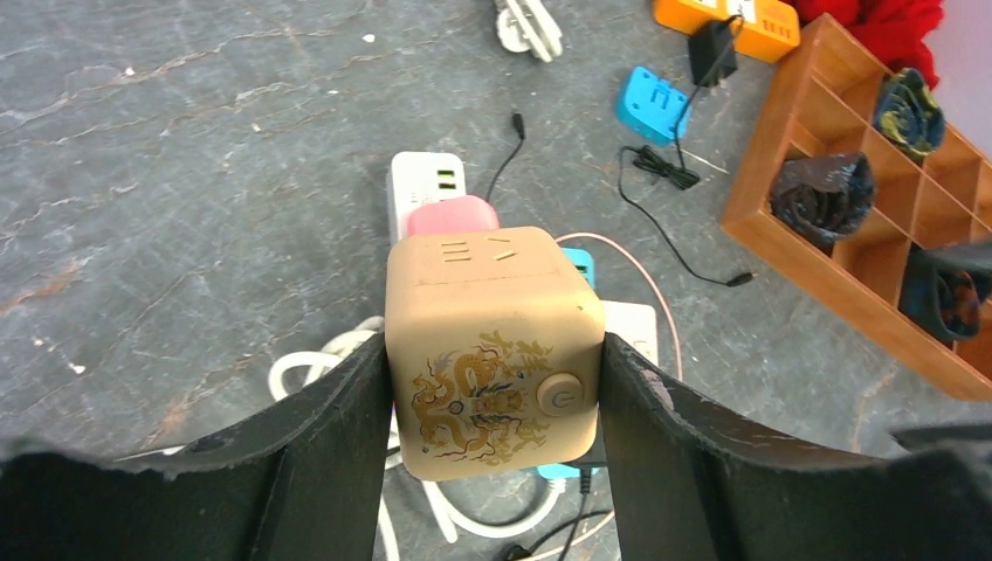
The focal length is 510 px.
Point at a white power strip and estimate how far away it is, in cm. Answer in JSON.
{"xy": [425, 178], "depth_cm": 34.2}
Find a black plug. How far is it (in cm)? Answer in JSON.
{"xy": [711, 41], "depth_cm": 46.9}
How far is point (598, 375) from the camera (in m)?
0.132
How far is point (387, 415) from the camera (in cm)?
12.3
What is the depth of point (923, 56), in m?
0.526
